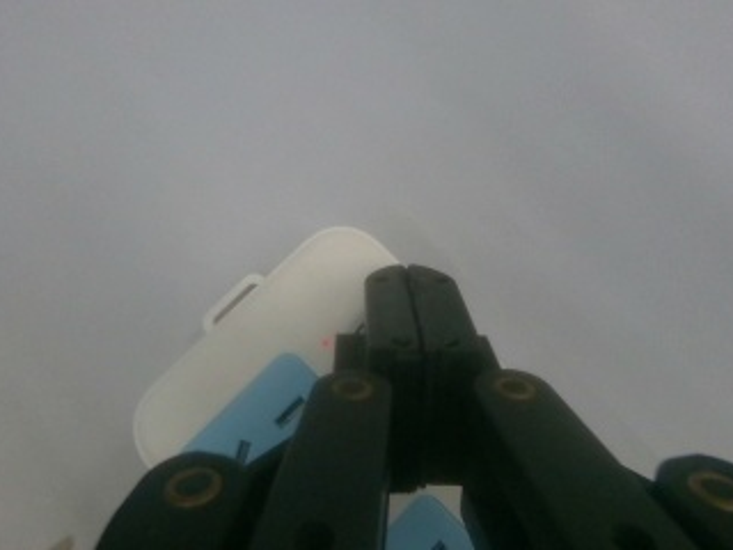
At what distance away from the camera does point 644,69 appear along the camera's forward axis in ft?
0.52

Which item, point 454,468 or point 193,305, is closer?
point 454,468

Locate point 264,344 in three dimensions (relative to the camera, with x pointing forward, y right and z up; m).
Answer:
(0.113, -0.023, -0.016)

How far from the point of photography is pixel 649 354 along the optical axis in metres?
0.15

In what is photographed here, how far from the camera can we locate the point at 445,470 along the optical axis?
8.2 centimetres

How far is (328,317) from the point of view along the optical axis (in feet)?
0.38

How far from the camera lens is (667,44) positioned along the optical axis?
0.527 feet

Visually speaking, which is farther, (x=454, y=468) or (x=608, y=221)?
(x=608, y=221)

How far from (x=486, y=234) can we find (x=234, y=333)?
0.259ft

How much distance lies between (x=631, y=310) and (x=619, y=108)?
0.06 m

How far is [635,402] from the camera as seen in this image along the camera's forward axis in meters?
0.14

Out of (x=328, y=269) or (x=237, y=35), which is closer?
(x=328, y=269)

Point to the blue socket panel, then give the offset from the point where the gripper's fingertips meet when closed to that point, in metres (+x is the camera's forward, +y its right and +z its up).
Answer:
[257,418], offset (-0.003, -0.032, -0.025)

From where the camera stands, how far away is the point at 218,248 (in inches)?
5.66

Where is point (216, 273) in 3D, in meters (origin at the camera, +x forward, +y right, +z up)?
(0.143, -0.043, 0.000)

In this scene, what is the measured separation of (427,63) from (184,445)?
0.13 metres

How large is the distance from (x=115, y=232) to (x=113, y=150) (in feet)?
0.08

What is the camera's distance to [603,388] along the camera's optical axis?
0.471ft
